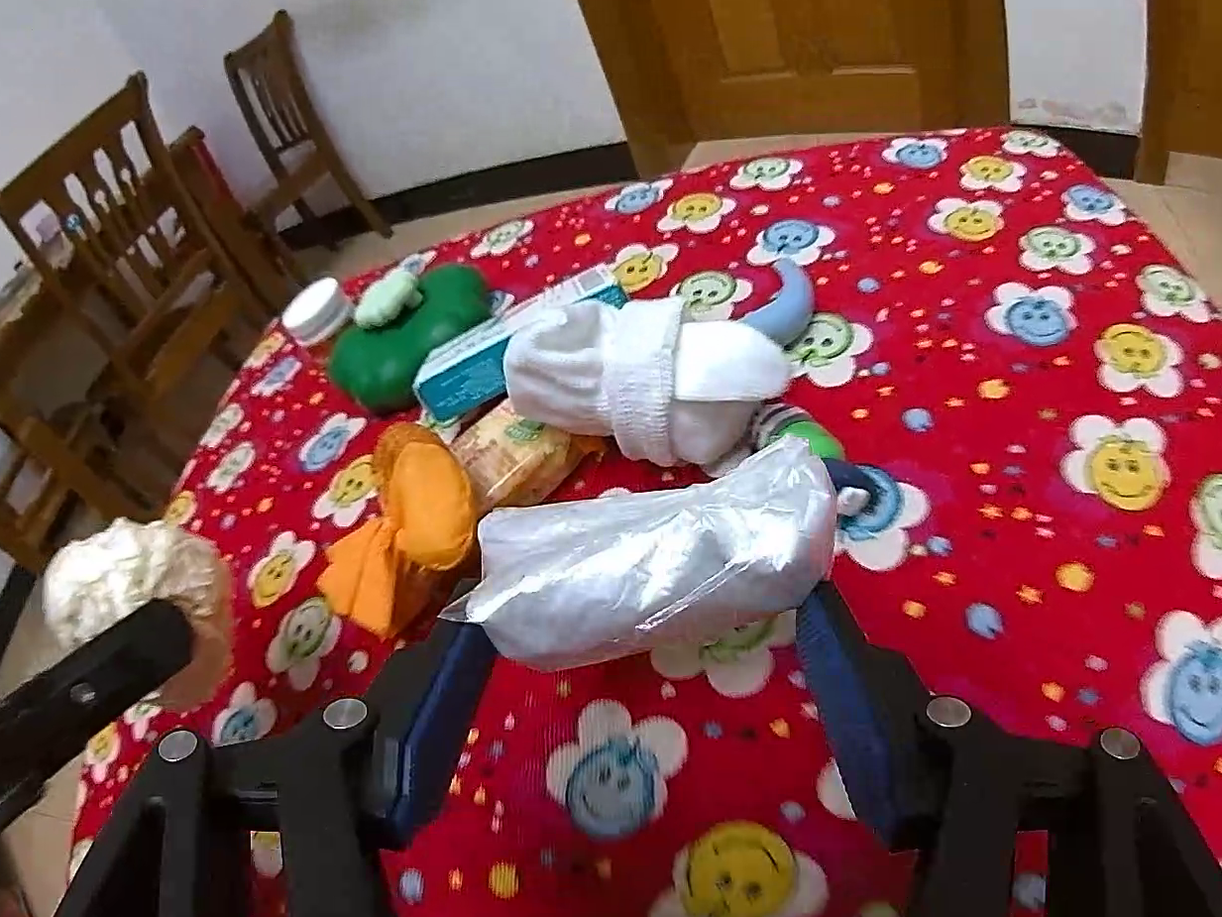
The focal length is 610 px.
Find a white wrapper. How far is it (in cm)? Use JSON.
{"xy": [614, 576], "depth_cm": 10.2}
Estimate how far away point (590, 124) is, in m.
1.508
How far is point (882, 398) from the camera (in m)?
0.196
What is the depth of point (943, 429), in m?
0.180
